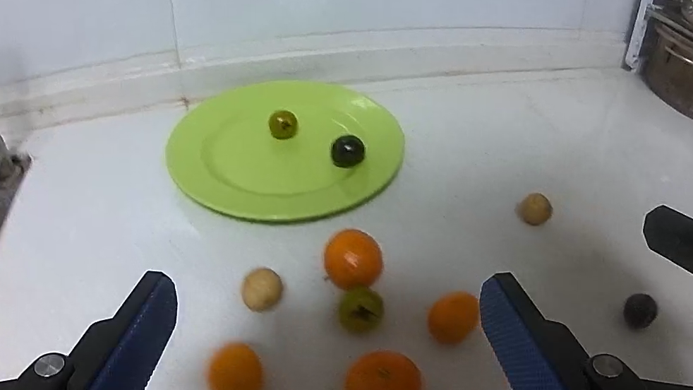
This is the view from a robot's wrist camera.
Question: Shove the large orange at [382, 383] toward the tap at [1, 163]: does it go right or left in this picture?
Answer: Left

Question: Filling the blank in 'the tap is to the ___ of the large orange at [382, 383]', which word makes it true, left or right?
Answer: Left

Question: Scrolling through this picture from its upper end, which of the large orange at [382, 383] or the small green fruit at [362, 306] do you come across first?
Answer: The small green fruit

Question: Would a depth camera at this viewpoint give the small green fruit at [362, 306] a lesser depth reading than the tap?
Answer: Yes

